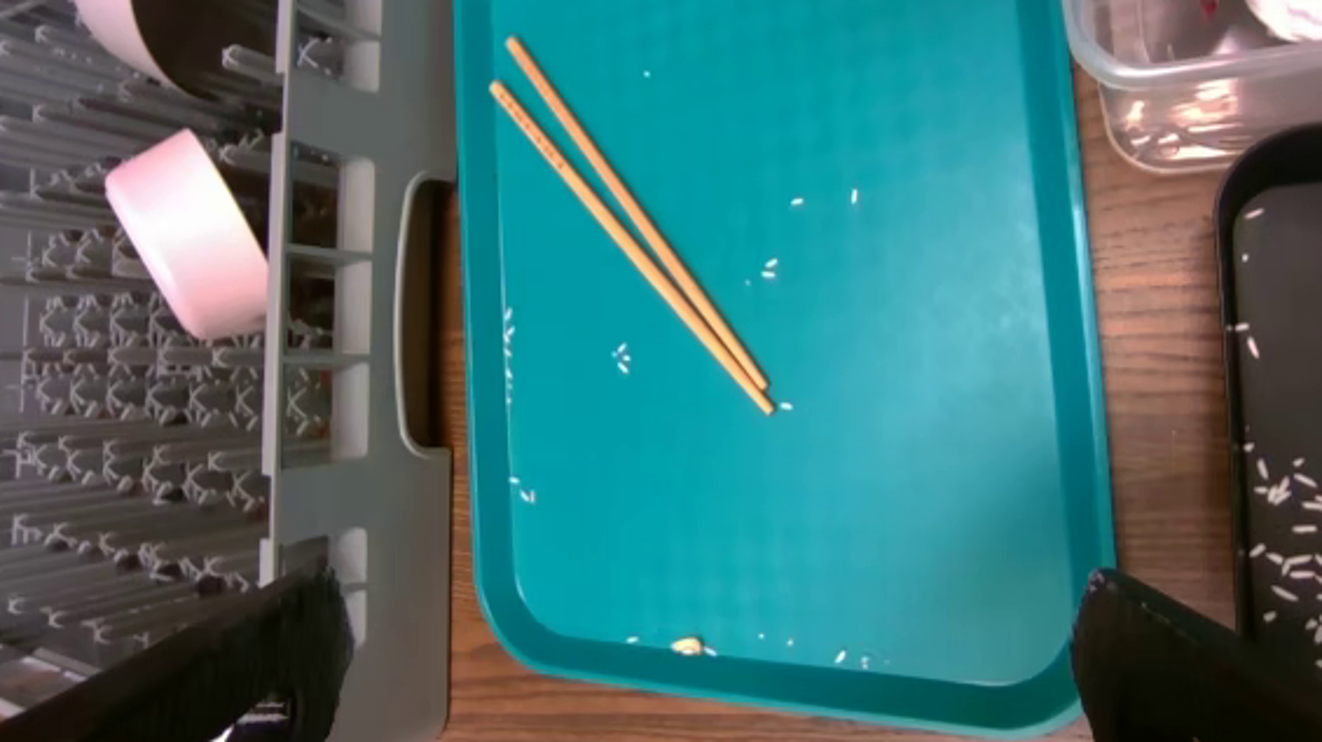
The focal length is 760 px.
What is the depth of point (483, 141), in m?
0.421
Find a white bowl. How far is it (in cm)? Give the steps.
Location: (169, 195)
Opposite edges: (144, 152), (246, 333)
Size in the image = sqrt((246 - 144)^2 + (333 - 152)^2) = 208 px
Real size: about 10.7 cm
Distance = focal length * real size / size in the image = 760 * 10.7 / 208 = 39.1 cm
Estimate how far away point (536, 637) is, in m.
0.391
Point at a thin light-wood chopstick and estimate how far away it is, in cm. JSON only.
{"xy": [508, 101], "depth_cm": 41.4}
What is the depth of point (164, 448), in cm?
48.9
